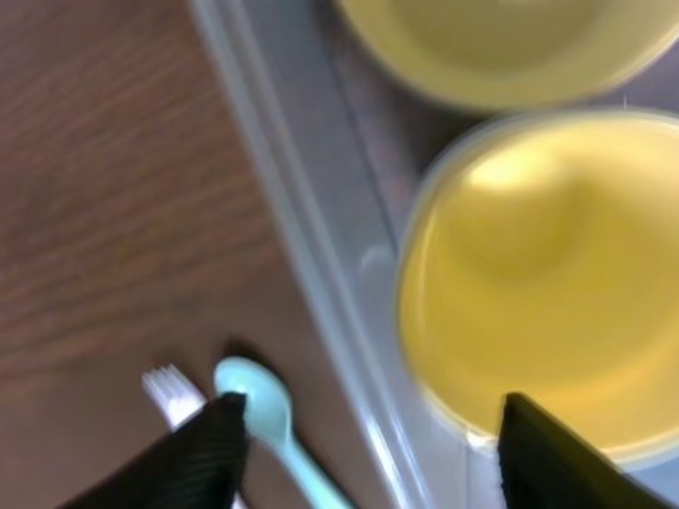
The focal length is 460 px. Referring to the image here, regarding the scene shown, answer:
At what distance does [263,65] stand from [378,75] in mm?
52

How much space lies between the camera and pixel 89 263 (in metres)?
0.252

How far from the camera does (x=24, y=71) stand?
0.750ft

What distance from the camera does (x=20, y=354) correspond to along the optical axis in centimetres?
27.7

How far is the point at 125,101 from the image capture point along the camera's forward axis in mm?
224

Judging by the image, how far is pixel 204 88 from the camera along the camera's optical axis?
0.708 ft

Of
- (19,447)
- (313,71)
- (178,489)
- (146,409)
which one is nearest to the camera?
(178,489)

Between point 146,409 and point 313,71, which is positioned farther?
point 146,409

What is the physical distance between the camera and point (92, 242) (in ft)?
0.815

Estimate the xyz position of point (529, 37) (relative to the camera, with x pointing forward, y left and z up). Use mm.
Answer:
(173, -74, 84)

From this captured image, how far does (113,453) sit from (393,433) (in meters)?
0.173

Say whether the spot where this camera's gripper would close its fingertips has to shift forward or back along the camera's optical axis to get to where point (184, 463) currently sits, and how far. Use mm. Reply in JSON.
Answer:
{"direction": "back", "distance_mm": 26}

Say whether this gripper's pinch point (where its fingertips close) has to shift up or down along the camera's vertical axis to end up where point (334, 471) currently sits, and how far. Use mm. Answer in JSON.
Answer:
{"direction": "down", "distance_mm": 91}

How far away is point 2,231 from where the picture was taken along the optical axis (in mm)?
256

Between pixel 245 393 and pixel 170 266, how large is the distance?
78mm

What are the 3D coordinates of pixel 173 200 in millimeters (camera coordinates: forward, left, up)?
(234, 83, 27)

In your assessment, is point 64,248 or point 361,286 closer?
point 361,286

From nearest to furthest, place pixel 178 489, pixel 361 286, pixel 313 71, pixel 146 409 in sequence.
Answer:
1. pixel 178 489
2. pixel 313 71
3. pixel 361 286
4. pixel 146 409

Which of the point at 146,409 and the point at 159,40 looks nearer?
the point at 159,40

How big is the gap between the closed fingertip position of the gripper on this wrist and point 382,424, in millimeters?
165

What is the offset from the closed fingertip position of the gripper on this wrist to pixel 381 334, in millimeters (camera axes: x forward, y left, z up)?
(139, -17, -7)

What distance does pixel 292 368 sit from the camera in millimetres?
248

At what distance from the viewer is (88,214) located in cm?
24.4

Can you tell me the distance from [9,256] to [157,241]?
0.292 feet

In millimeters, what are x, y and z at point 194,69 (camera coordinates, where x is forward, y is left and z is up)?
(214, 66, 85)

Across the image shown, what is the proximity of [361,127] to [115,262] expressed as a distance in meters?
0.148

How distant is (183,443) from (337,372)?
0.177 metres
